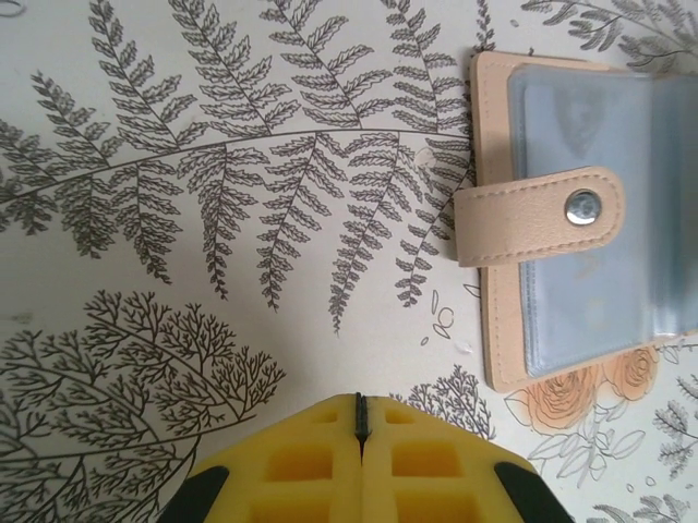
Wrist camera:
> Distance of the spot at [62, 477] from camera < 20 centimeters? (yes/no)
Yes.
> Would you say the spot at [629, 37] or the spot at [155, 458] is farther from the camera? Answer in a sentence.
The spot at [629, 37] lies farther out.
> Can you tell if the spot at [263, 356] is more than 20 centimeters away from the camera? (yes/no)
No.
